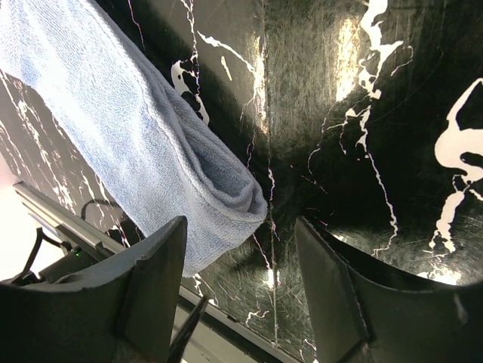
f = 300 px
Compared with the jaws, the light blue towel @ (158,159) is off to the left.
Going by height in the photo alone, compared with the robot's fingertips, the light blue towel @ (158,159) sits higher.
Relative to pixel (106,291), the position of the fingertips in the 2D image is higher.
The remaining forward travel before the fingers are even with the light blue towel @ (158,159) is 4 cm.
